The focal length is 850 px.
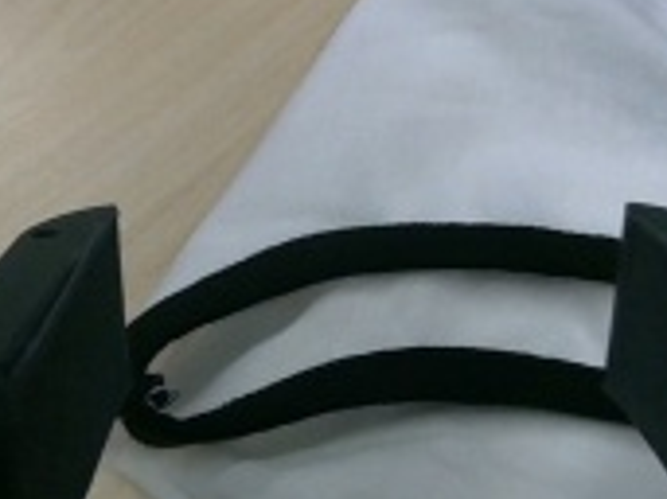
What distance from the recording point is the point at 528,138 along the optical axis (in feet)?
0.522

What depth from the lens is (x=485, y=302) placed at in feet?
0.474

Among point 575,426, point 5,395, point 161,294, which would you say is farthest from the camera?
point 161,294

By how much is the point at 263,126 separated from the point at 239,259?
0.033 meters

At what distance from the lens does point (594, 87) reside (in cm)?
16.2

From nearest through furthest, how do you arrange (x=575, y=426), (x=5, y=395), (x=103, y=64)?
(x=5, y=395), (x=575, y=426), (x=103, y=64)

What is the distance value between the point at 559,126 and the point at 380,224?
39 mm

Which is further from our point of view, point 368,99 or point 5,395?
point 368,99

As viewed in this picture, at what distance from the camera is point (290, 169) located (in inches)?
6.45

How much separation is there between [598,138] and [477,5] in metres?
0.039

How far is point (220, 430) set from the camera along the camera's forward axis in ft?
0.452

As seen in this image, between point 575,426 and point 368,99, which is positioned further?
point 368,99

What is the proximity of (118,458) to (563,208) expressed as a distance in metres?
0.088

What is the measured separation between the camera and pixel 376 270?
14.8 cm

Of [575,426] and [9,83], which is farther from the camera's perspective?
[9,83]

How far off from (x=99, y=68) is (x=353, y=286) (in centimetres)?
8.3

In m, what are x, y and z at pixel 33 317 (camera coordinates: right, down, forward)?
(-0.026, 0.006, 0.073)

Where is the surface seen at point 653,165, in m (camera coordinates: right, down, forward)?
(0.057, -0.015, 0.152)

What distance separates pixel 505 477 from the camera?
0.130m

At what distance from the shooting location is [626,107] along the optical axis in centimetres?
15.9

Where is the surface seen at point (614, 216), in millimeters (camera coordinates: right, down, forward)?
(48, -6, 148)

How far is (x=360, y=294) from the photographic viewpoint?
149 mm
